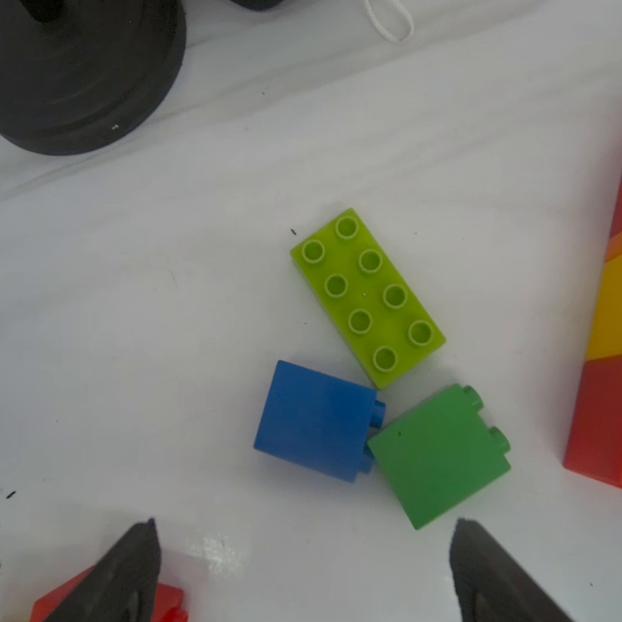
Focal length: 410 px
Operator: Measured horizontally, which side edge of the photo is a longer distance from the small green brick near [439, 452]: left or right?
Robot: Left
Operator: To have a horizontal scan of the image reach the blue brick near [322, 412] only after the small green brick near [439, 452], should it begin at the left or right edge?
Robot: Right
